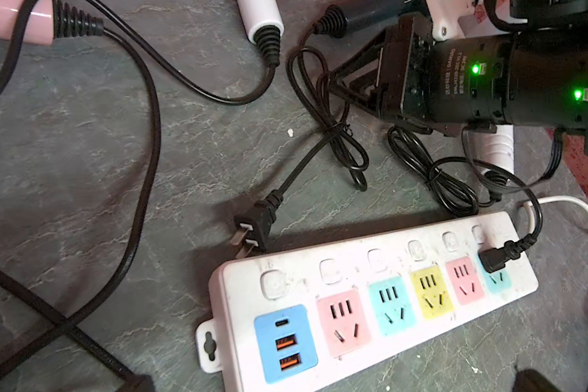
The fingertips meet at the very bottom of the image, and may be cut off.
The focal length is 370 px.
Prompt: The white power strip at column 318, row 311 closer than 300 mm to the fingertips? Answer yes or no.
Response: yes

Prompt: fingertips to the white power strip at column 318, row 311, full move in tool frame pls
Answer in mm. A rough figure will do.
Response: 10 mm to the left, then 81 mm down, then 107 mm forward

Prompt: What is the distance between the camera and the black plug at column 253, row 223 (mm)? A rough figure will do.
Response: 249 mm

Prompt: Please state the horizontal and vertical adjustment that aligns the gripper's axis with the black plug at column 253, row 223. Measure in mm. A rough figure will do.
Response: 55 mm to the left, then 47 mm down

